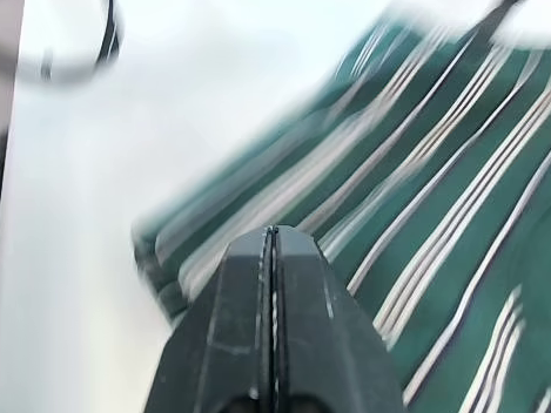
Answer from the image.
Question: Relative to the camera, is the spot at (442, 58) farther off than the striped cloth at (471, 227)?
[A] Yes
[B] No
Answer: A

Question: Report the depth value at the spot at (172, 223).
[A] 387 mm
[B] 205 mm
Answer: B

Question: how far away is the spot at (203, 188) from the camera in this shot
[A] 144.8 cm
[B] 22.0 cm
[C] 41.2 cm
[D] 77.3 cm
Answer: B

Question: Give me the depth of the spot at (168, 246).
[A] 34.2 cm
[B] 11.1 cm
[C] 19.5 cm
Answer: C

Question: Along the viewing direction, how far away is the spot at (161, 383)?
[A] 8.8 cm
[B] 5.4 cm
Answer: B

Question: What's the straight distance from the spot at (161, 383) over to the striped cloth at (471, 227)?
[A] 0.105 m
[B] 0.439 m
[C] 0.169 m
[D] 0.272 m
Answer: C

